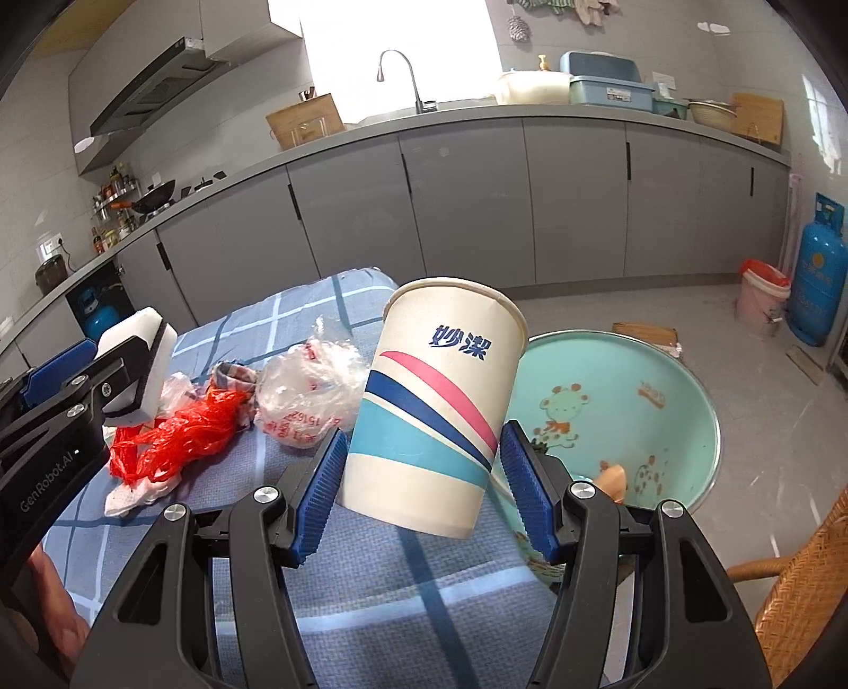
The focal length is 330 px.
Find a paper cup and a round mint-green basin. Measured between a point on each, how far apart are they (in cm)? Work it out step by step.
Paper cup: pixel (435, 408), depth ≈ 9.9 cm
Round mint-green basin: pixel (662, 424), depth ≈ 26.2 cm
Difference across the image ≈ 25.1 cm
Depth difference = 26.2 − 9.9 = 16.3 cm
Distance = √(difference across the image² + depth difference²) = √(25.1² + 16.3²) = 29.9 cm
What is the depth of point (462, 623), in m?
0.119
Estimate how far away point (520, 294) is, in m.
1.270
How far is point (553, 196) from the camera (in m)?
1.014
